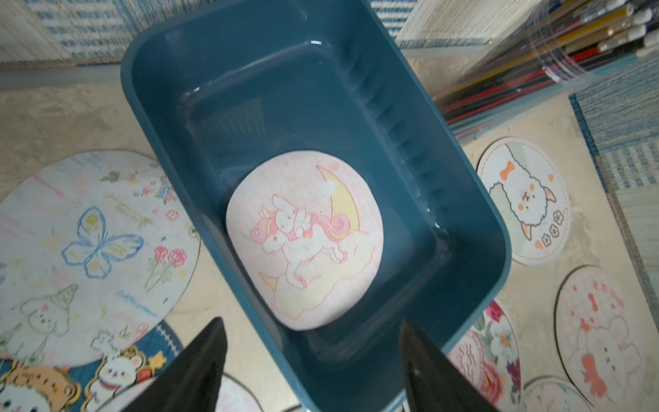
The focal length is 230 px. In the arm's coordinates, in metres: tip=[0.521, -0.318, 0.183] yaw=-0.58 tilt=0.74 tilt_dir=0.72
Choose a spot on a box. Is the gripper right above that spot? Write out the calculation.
Box: pixel (463, 179)
Spot straight below the gripper: (289, 291)
Offset right in the image ≈ 0.173 m
Offset up in the image ≈ 0.105 m
Image right, in the arm's axes = (cos(yaw), sin(yaw)) = (cos(-0.58), sin(-0.58)) = (0.836, -0.548)
Image up, in the arm's axes = (-sin(yaw), cos(yaw)) = (0.548, 0.836)
Move = offset right × image right + offset up × image up = 0.173 × (0.836, -0.548) + 0.105 × (0.548, 0.836) = (0.202, -0.007) m
Target = tip + move = (0.521, -0.318) + (0.202, -0.007) = (0.723, -0.325) m
Length of the move = √(0.202² + (-0.007)²) = 0.202 m
Lined up (within 0.02 m)? 0.202 ≥ 0.02, so no
